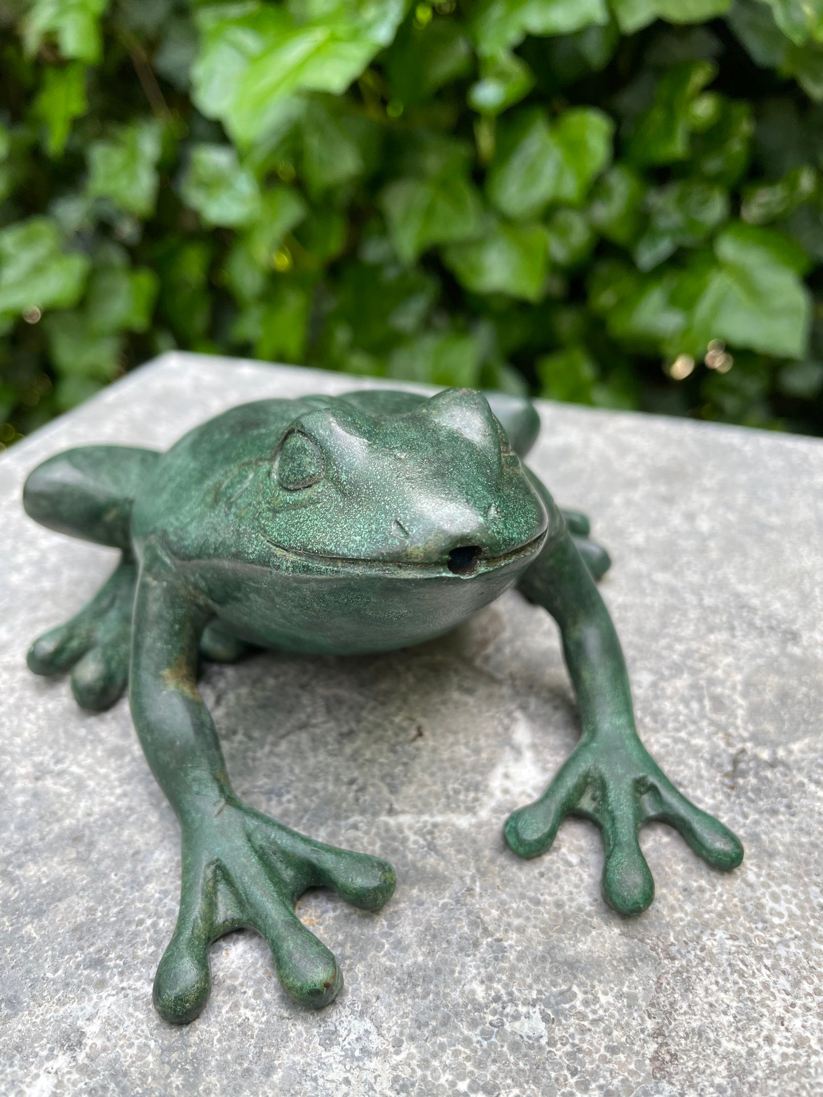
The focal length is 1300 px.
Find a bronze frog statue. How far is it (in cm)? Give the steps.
Position in the image: (336, 587)
Endpoints: (29, 477), (742, 850)
Apparent span = sqrt((742 - 29)^2 + (850 - 477)^2) = 805 px
Real span: about 22.0 cm
Distance from the camera = focal length * real span / apparent span = 1300 * 22.0 / 805 = 35.5 cm
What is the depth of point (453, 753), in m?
0.394
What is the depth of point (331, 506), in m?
0.329
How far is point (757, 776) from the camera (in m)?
0.387
